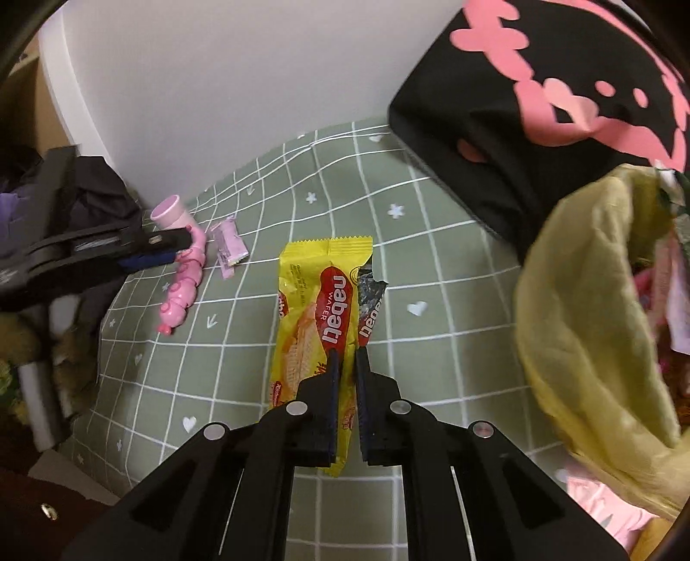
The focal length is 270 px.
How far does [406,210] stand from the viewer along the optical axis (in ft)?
0.754

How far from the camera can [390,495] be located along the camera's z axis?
12.9 centimetres

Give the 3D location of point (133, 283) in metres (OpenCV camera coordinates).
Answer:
(-0.311, -0.009, 0.299)

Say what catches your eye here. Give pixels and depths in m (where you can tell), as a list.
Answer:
- yellow wafer wrapper (313, 310): 0.134 m
- yellowish plastic trash bag (595, 310)
- green checked cloth (431, 268): 0.223 m

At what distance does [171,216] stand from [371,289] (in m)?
0.281

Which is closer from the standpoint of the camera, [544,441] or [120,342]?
[544,441]

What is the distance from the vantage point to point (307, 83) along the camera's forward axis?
9.59 inches

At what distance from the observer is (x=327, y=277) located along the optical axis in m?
0.135

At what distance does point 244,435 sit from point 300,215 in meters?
0.255

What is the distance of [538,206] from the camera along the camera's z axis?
0.188m

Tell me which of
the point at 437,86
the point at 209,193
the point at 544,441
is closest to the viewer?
the point at 544,441

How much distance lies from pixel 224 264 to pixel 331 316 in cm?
20.1

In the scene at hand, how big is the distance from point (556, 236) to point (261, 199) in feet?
1.047

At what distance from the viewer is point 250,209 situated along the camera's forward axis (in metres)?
0.323

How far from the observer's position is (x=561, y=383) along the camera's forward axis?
86 mm

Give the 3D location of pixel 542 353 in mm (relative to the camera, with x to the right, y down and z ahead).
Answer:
(99, 32, 105)

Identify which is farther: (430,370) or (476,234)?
(476,234)

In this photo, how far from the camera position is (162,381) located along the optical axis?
20.1 cm
